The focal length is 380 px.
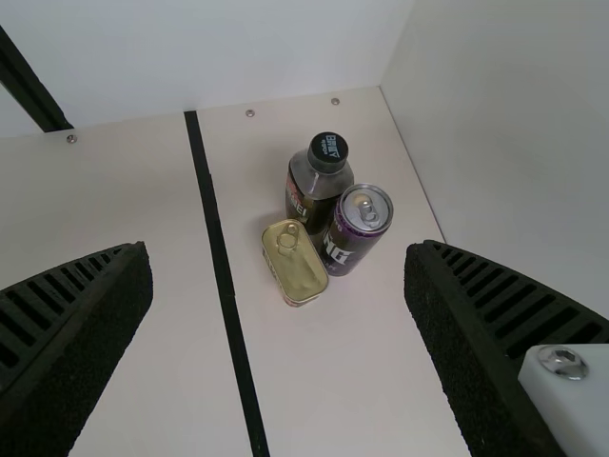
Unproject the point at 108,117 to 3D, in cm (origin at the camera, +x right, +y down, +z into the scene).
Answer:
(-28.2, -15.9, 53.4)

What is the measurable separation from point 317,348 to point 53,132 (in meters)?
0.472

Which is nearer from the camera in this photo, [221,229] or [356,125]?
[221,229]

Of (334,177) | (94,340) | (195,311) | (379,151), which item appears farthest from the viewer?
(379,151)

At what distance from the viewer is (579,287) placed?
1.152 ft

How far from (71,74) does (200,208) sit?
22.4 centimetres

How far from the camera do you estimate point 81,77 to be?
46.2 centimetres

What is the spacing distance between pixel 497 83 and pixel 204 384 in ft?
1.514

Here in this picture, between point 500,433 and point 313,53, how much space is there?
0.545 m

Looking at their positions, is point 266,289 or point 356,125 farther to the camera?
point 356,125

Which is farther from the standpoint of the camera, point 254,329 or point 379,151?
point 379,151

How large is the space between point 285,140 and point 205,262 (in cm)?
22.0

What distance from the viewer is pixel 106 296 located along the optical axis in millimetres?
83

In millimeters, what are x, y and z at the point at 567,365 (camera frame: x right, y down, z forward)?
(43, 22, 61)

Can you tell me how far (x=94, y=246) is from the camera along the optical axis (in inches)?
18.56

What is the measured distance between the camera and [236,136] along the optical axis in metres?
0.558

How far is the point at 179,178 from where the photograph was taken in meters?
0.521

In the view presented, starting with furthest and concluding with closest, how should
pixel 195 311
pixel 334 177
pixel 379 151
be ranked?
pixel 379 151 > pixel 195 311 > pixel 334 177

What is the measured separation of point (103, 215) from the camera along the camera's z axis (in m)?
0.488

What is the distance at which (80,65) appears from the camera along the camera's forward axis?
445mm

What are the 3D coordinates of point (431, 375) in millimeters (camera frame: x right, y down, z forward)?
(157, 183, 462)

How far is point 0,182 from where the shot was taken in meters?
0.489

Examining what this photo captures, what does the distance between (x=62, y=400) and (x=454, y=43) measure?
0.501 metres
